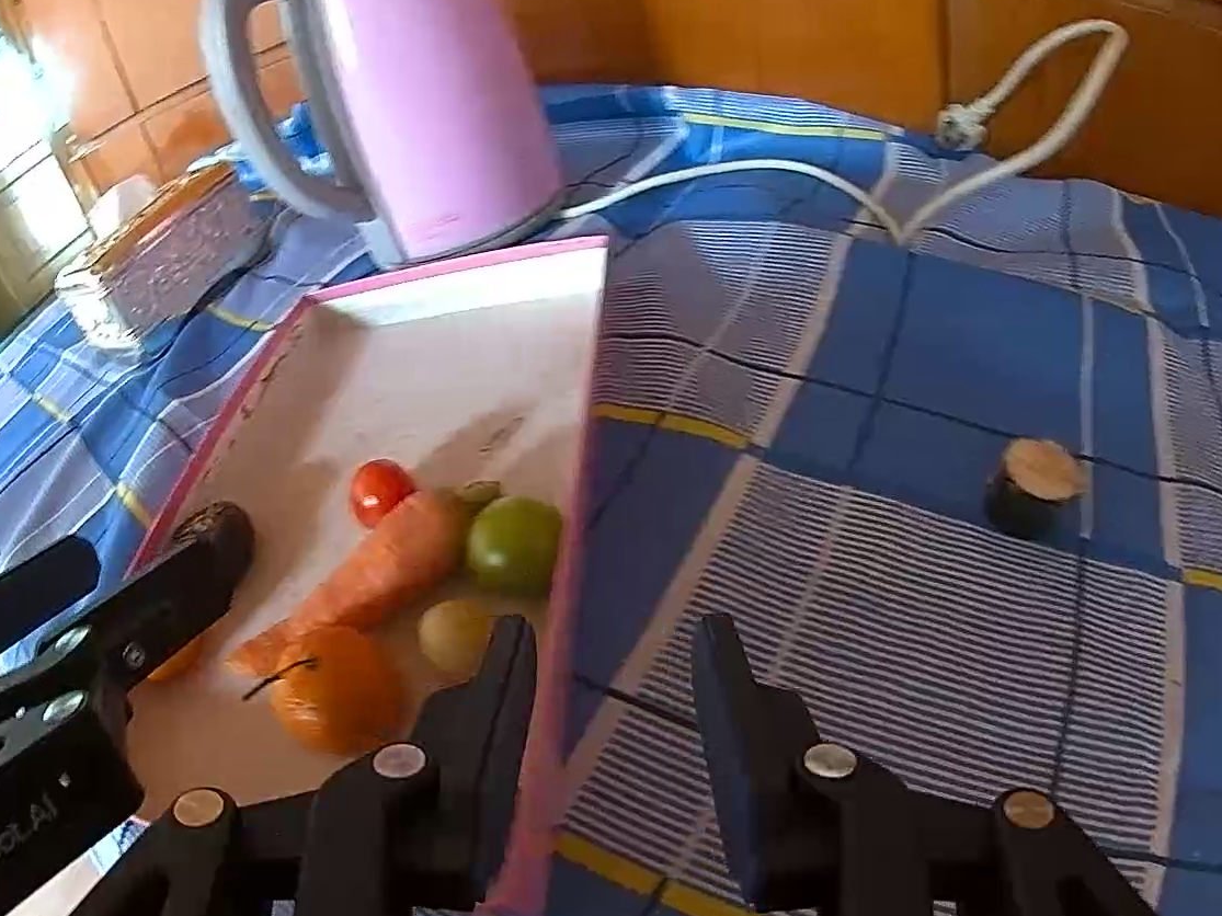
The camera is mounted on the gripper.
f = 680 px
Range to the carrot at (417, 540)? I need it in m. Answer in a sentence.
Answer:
The camera sees the carrot at (417, 540) at a depth of 0.213 m.
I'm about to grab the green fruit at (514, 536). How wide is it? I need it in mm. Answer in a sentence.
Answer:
The green fruit at (514, 536) measures 29 mm across.
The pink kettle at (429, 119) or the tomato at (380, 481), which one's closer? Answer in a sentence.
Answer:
Of the tomato at (380, 481) and the pink kettle at (429, 119), nearest the camera position is the tomato.
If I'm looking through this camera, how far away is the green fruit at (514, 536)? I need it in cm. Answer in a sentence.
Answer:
Along the camera's viewing axis, the green fruit at (514, 536) is 20.4 cm out.
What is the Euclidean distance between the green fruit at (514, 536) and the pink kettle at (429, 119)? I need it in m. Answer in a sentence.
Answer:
The 3D distance between the green fruit at (514, 536) and the pink kettle at (429, 119) comes to 0.263 m.
